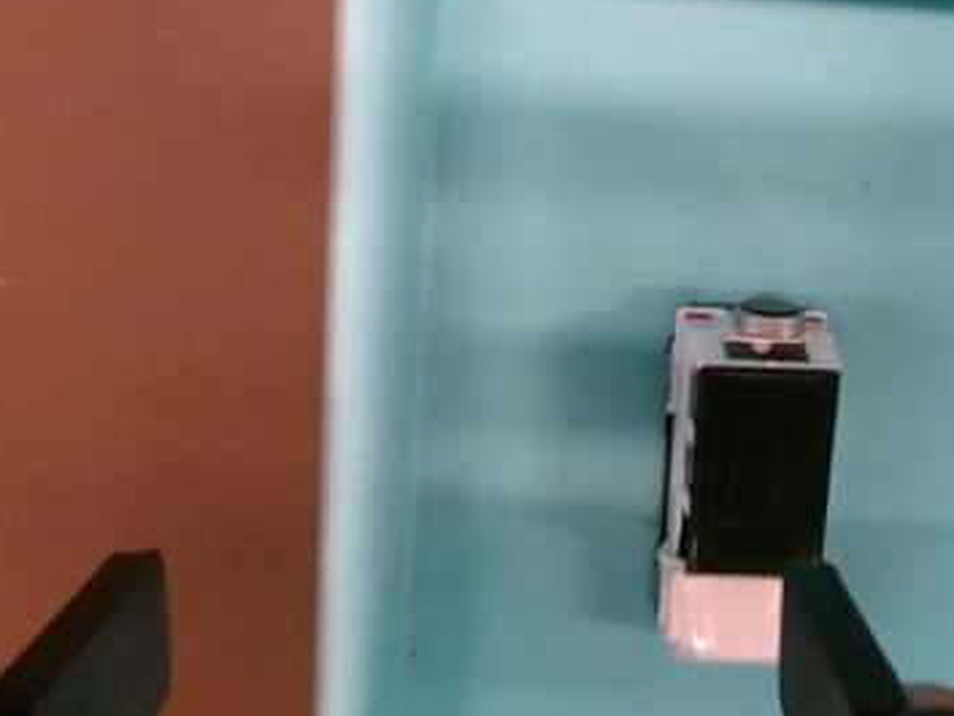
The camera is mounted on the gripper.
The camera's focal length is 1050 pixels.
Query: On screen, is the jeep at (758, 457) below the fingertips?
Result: No
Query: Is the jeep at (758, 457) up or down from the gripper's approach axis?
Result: Down
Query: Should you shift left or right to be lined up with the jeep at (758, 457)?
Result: Right
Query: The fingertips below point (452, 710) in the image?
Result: No
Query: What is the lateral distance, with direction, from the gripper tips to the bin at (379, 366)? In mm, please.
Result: Left by 38 millimeters
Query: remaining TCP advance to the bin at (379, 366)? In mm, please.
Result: 139 millimeters
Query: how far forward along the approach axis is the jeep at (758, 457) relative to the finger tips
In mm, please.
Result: 147 millimeters
